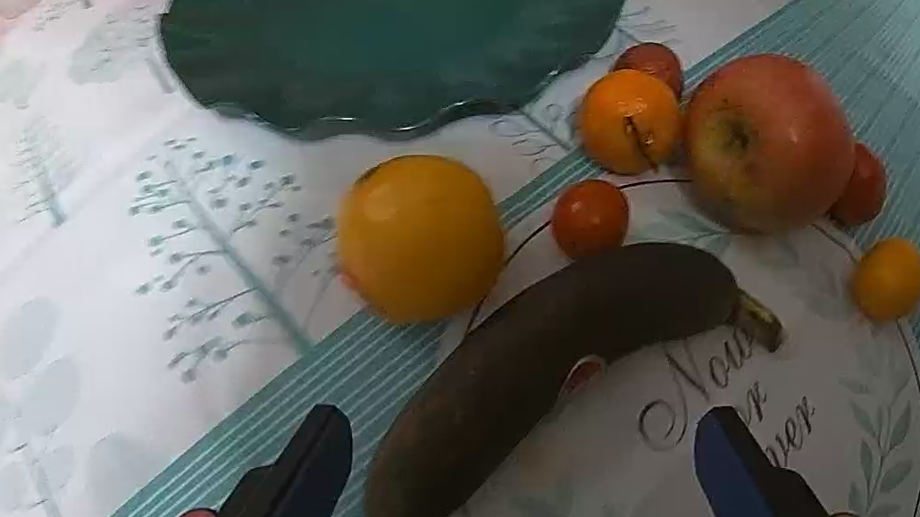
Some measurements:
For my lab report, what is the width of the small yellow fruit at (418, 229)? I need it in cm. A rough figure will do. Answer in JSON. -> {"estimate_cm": 5}
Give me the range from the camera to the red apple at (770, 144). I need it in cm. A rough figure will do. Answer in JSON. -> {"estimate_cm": 17}
